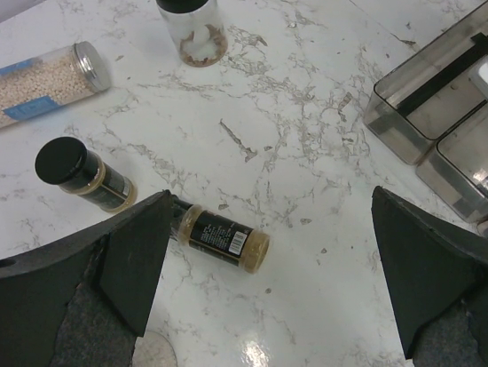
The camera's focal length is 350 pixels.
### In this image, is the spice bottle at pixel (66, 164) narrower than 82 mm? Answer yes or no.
Yes.

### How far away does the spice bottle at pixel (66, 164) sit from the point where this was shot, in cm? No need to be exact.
Approximately 27 cm.

